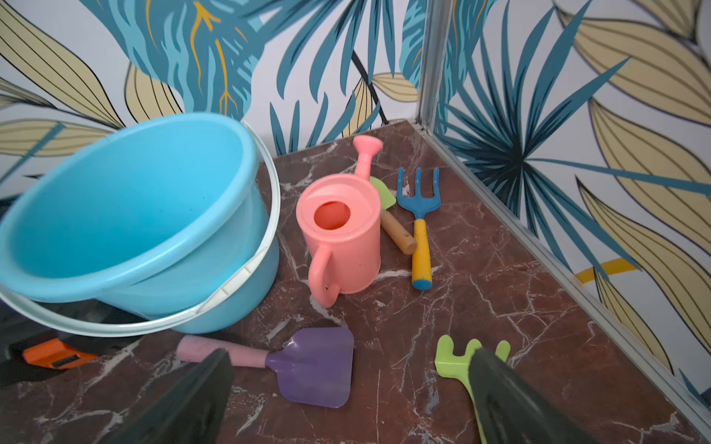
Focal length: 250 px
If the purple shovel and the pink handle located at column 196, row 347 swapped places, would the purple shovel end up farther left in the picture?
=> yes
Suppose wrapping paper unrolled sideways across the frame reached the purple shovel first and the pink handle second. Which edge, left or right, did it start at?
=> right
